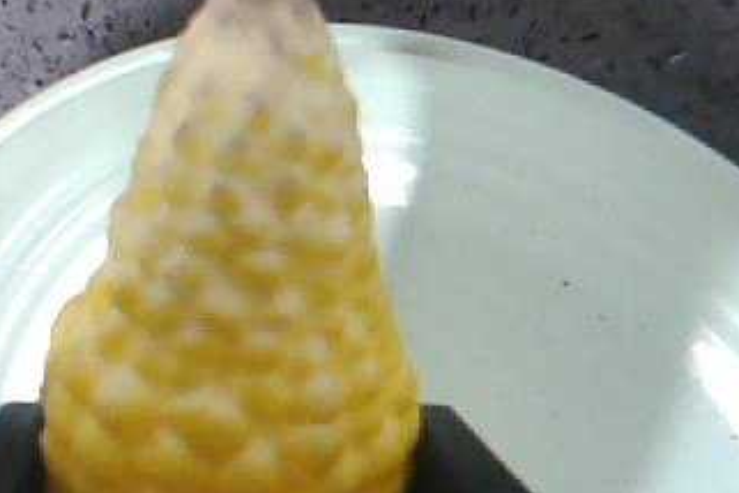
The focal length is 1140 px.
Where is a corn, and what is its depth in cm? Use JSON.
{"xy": [229, 383], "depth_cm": 9.8}
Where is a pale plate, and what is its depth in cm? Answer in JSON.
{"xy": [696, 378], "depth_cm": 16.7}
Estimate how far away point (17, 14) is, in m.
0.219
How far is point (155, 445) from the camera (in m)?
0.098
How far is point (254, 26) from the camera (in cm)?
9.8
